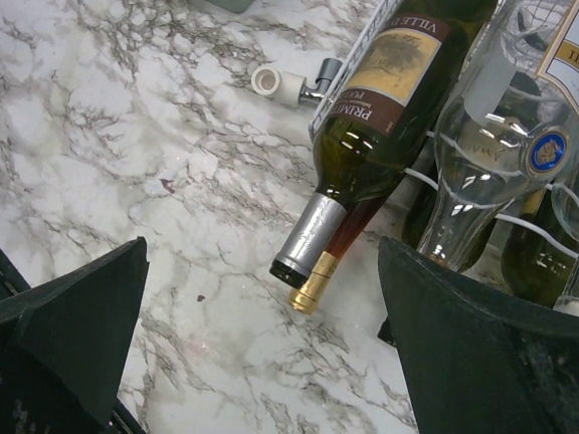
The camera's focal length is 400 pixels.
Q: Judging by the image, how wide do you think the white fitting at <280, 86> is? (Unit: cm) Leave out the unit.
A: 3.3
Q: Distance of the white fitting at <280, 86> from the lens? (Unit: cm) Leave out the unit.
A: 45.5
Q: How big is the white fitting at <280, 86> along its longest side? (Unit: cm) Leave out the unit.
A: 5.9
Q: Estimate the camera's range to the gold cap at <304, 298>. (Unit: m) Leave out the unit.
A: 0.379
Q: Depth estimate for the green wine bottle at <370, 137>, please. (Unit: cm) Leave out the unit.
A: 27.4
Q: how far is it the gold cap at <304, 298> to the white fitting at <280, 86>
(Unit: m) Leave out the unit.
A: 0.238
